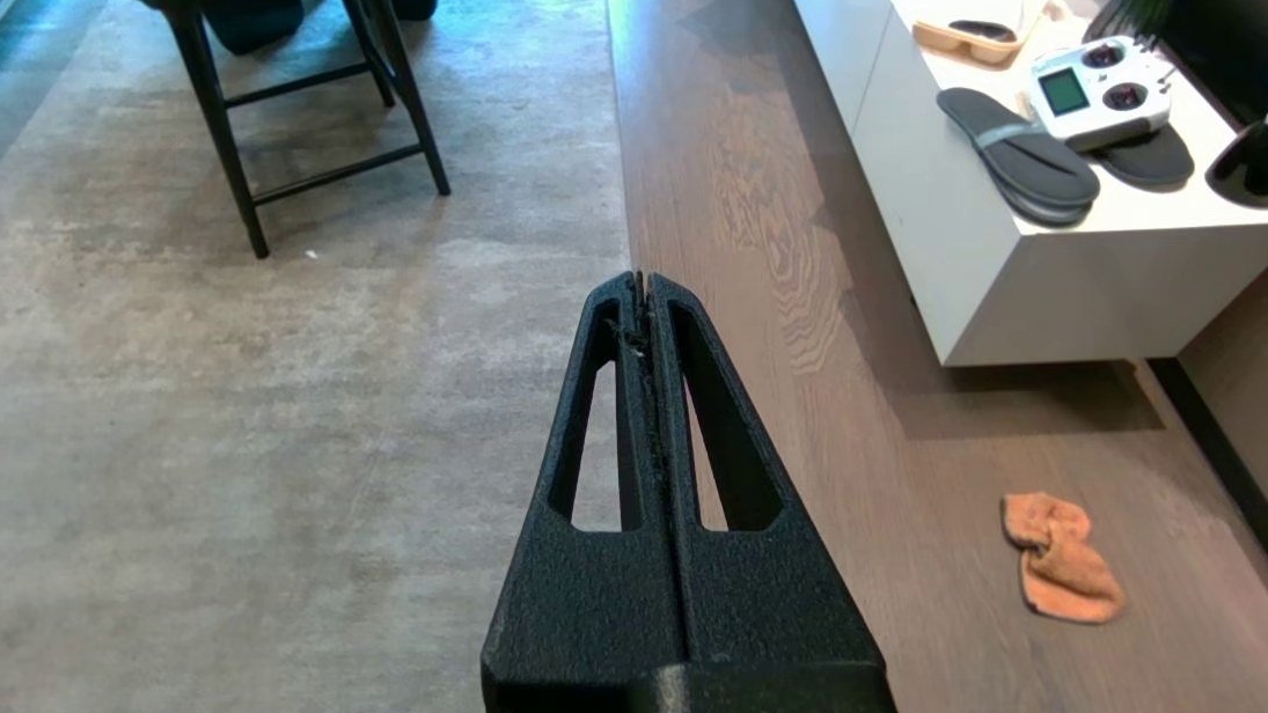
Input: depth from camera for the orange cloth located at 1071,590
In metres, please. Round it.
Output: About 1.07 metres.
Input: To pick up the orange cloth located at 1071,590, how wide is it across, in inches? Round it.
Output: About 4 inches.
